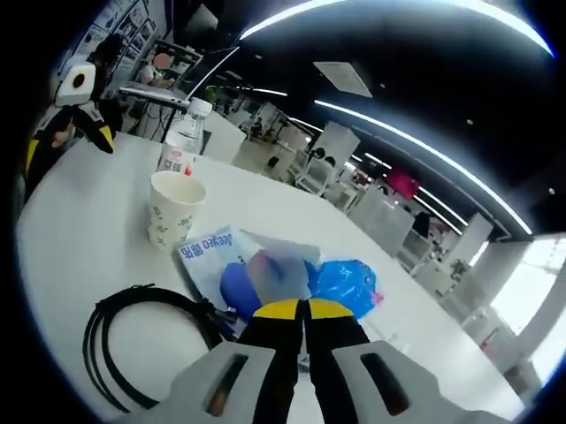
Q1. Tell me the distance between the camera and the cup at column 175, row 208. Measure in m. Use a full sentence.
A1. The distance between the camera and the cup at column 175, row 208 comes out to 0.16 m.

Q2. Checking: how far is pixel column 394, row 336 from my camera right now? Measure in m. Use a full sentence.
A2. Relative to the camera, pixel column 394, row 336 sits at a depth of 0.29 m.

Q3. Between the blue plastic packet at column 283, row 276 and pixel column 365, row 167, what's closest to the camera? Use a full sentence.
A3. Of the blue plastic packet at column 283, row 276 and pixel column 365, row 167, the shallower in depth is the blue plastic packet at column 283, row 276.

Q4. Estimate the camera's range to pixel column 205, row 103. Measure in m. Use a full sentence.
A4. The z-distance from the camera to pixel column 205, row 103 is 0.19 m.

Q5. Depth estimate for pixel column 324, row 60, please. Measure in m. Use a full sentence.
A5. Relative to the camera, pixel column 324, row 60 sits at a depth of 2.57 m.

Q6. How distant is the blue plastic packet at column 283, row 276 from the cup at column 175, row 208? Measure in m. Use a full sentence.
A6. Going straight from the cup at column 175, row 208 to the blue plastic packet at column 283, row 276 covers 0.13 m.

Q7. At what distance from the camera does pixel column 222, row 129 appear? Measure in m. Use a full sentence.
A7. Looking through the camera, pixel column 222, row 129 is about 1.75 m away.

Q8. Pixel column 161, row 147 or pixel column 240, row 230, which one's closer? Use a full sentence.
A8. Between pixel column 240, row 230 and pixel column 161, row 147, the one that comes first in depth is pixel column 240, row 230.

